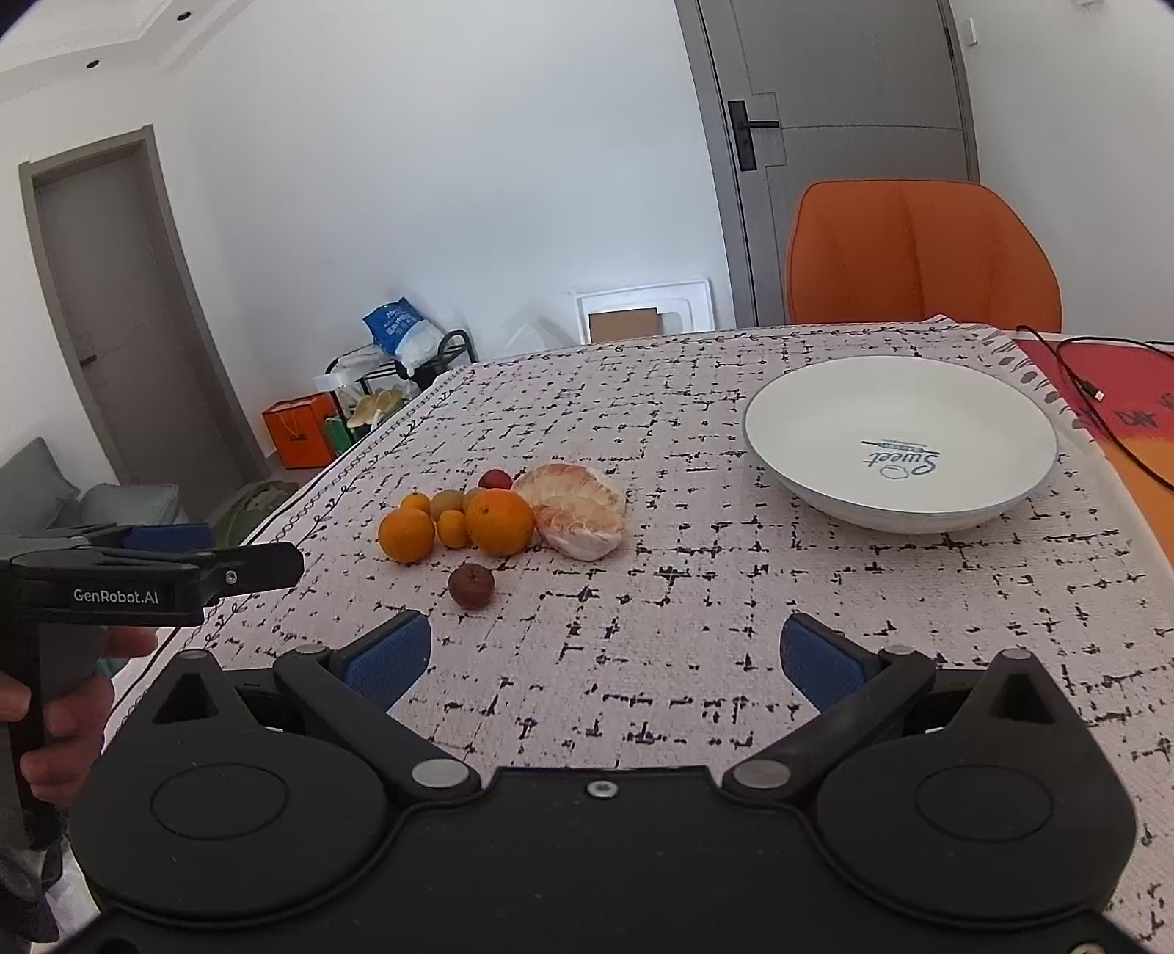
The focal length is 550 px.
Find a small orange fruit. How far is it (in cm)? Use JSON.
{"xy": [499, 521], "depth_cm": 31.8}
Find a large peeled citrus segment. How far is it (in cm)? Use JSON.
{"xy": [577, 505], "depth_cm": 32.9}
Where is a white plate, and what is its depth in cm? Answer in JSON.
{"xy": [886, 442], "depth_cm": 33.8}
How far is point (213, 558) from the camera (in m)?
0.167
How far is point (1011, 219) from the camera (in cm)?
61.8
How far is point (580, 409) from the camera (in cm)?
48.9
